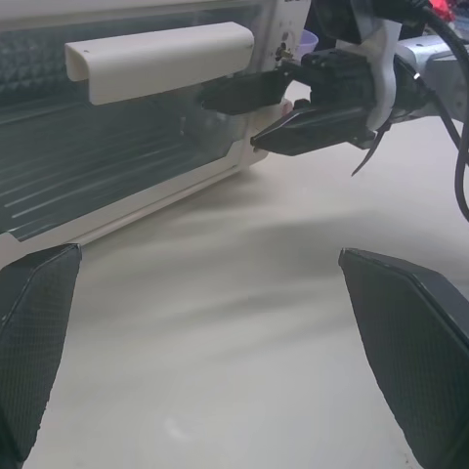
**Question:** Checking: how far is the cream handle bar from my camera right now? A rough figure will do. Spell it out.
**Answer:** Eight inches.

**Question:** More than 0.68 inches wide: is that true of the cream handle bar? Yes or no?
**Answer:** Yes.

